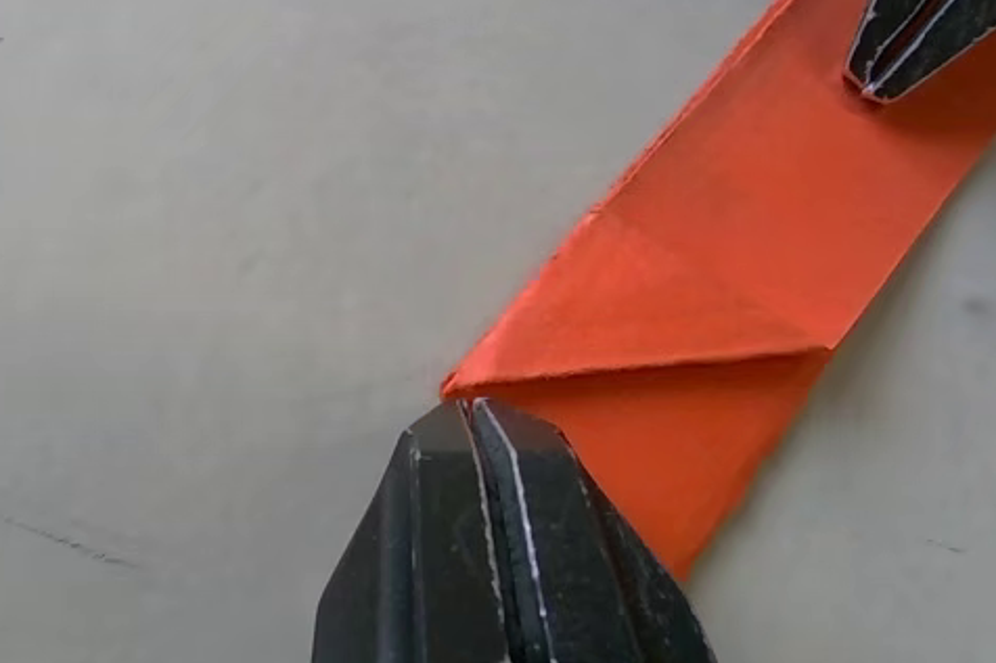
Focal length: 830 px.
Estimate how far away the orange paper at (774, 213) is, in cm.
11.6
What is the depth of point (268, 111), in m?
0.12
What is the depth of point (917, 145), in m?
0.12
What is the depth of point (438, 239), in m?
0.11
